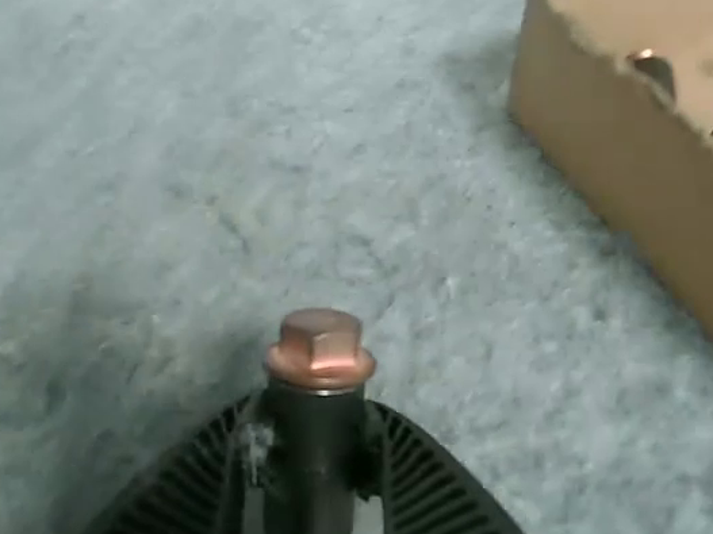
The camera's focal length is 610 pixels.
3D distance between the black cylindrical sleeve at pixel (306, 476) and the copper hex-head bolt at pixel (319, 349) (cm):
2.3
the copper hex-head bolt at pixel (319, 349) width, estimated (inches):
0.7
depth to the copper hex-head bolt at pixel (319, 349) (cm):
10.3
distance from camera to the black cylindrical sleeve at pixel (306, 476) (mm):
107
